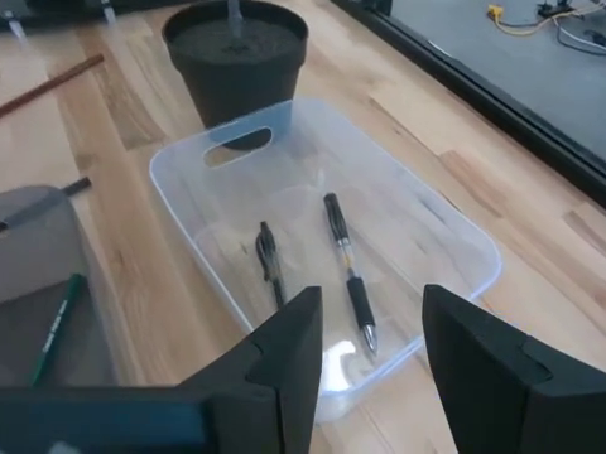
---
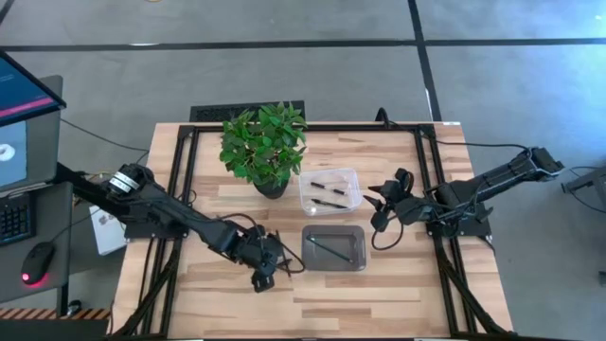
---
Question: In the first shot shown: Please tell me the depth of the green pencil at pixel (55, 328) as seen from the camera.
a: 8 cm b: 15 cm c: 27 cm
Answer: c

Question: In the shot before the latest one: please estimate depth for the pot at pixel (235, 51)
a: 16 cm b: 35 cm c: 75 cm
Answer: b

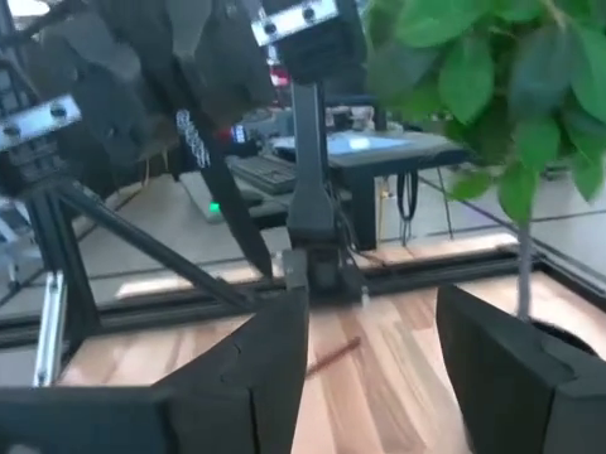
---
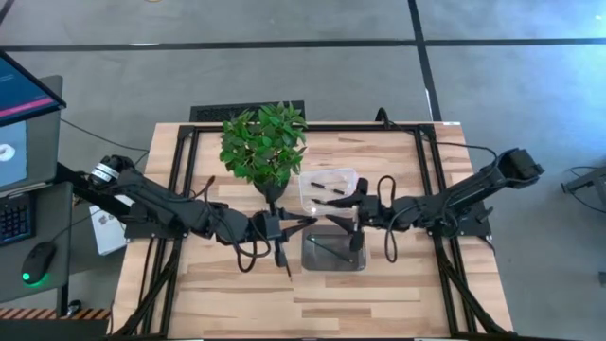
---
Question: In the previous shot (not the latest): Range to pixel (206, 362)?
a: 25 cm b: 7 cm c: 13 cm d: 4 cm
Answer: b

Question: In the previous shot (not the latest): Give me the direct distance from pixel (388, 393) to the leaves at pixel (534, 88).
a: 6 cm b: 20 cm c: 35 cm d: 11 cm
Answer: c

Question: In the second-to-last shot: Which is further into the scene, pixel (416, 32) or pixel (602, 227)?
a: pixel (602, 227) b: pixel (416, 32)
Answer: a

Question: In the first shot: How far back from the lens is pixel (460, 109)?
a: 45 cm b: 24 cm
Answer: a

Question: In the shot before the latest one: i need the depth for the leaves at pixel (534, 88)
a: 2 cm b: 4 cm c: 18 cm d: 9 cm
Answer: c

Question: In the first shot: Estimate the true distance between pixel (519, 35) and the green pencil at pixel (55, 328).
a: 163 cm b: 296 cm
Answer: b

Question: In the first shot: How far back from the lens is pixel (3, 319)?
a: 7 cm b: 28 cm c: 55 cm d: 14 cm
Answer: b

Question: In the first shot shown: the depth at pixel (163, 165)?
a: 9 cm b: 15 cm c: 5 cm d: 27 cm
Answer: d

